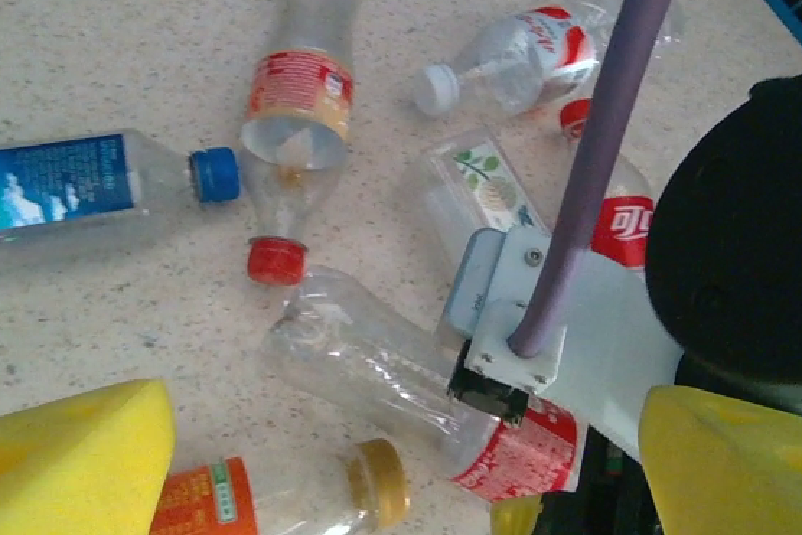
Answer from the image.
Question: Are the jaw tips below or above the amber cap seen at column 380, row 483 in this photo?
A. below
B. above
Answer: B

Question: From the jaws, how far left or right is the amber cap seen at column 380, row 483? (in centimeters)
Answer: 1.1 cm left.

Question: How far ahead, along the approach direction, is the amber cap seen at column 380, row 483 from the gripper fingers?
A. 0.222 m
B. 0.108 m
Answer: B

